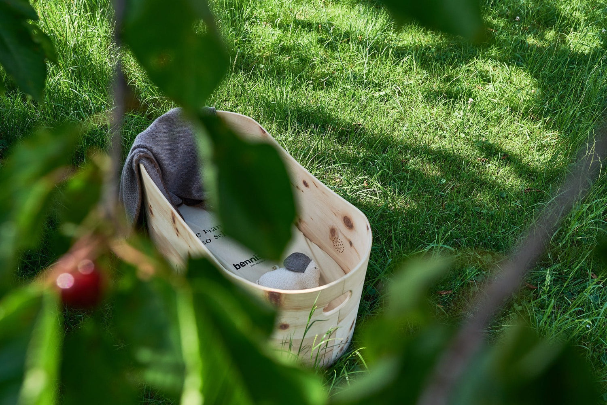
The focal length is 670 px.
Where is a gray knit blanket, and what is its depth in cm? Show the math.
Location: (163, 164)
Edge pixels: (132, 225), (206, 107)
Size in the image = √((206 − 132)² + (225 − 107)²) = 139 px
Real size ≈ 42.8 cm
Depth = focal length × real size / size in the image = 670 × 42.8 / 139 = 206.3 cm
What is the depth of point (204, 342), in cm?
68.2
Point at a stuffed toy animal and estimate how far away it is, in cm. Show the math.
Location: (293, 274)
Edge pixels: (257, 282), (318, 268)
Size in the image = √((318 − 257)² + (282 − 268)²) = 63 px
Real size ≈ 17.4 cm
Depth = focal length × real size / size in the image = 670 × 17.4 / 63 = 185.0 cm
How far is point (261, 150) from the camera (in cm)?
69.4
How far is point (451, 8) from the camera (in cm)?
66.8
